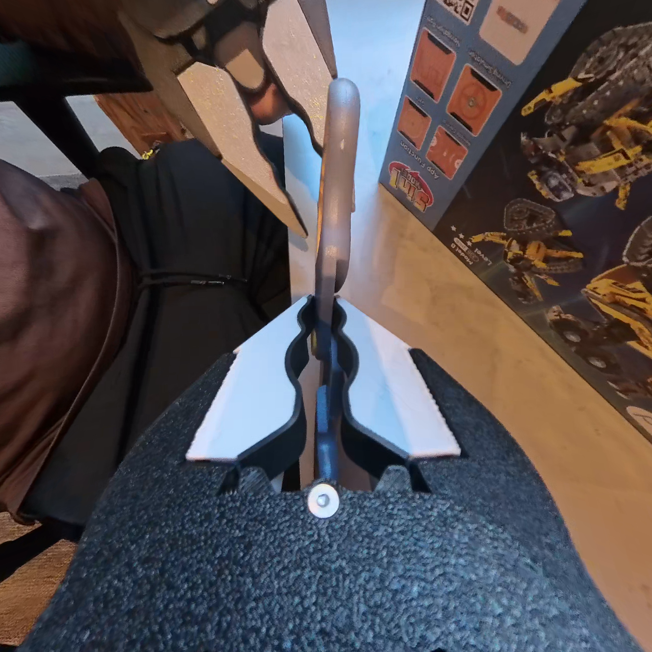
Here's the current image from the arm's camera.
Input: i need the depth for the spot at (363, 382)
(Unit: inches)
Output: 3.3
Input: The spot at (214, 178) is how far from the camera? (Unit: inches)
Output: 13.4
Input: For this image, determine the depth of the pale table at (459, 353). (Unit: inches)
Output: 7.9
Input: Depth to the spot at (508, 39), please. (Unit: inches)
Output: 4.2
